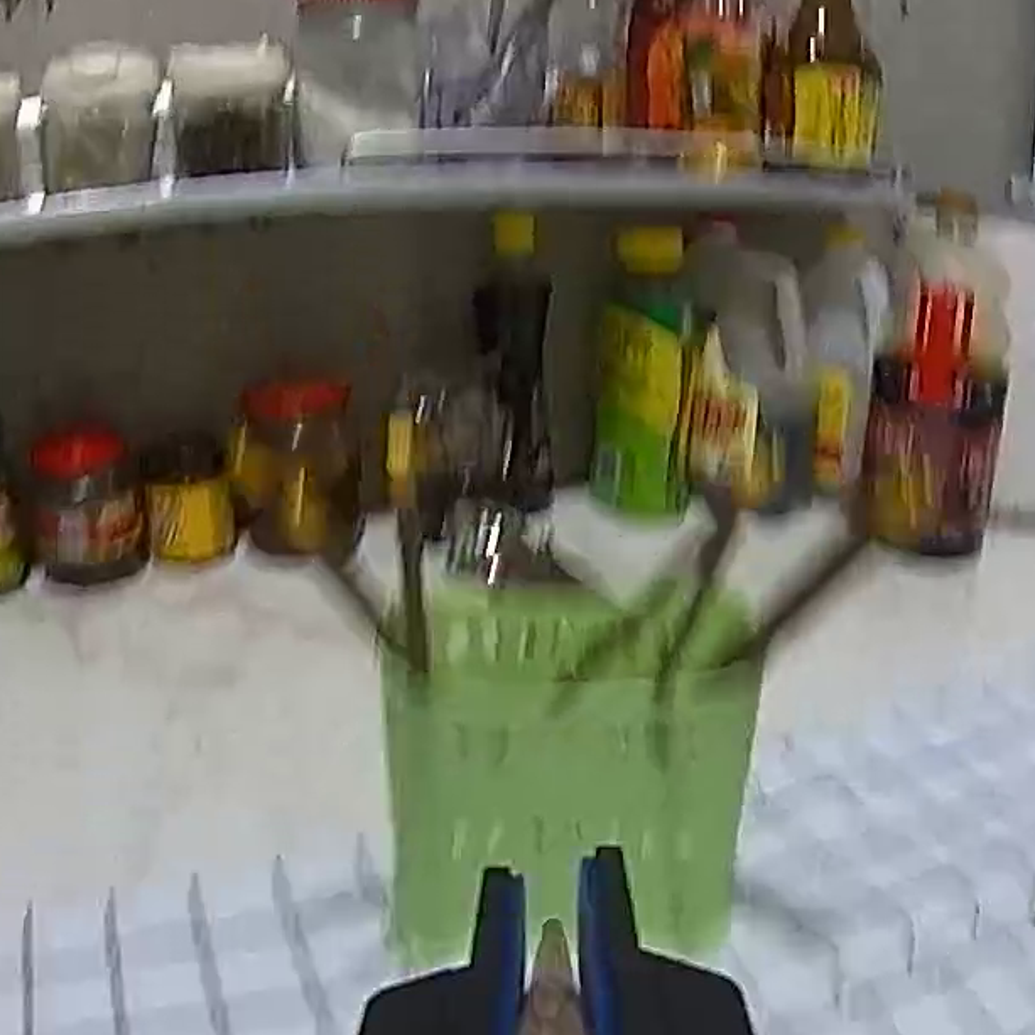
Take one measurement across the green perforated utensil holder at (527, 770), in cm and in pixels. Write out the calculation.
True size ≈ 13.1 cm
Edge pixels: (388, 779), (746, 767)
Apparent size = √((746 − 388)² + (779 − 767)²) = 358 px
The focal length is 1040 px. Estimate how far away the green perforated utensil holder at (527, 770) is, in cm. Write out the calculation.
Distance = focal length × true size ÷ apparent size = 1040 × 13.1 ÷ 358 = 38.1 cm
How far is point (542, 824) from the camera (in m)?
0.38
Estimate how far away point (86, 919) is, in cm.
41.5
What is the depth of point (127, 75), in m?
0.55
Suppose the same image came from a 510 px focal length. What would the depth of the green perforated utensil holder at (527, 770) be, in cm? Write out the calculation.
Distance = focal length × true size ÷ apparent size = 510 × 13.1 ÷ 358 = 18.7 cm
